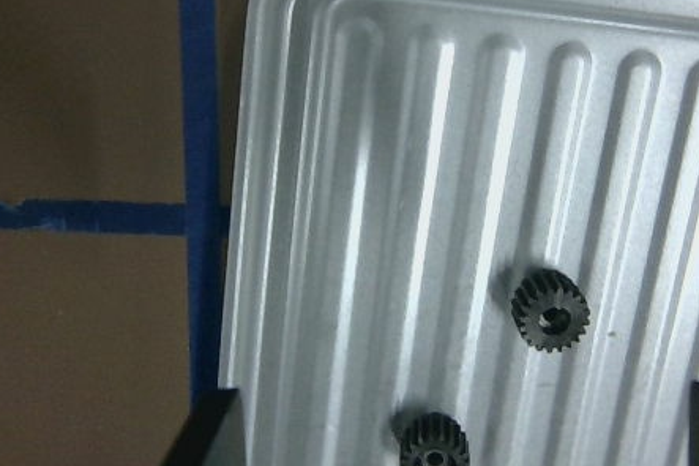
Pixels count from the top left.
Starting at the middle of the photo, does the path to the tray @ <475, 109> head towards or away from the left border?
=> away from
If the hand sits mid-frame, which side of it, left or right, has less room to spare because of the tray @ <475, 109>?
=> right
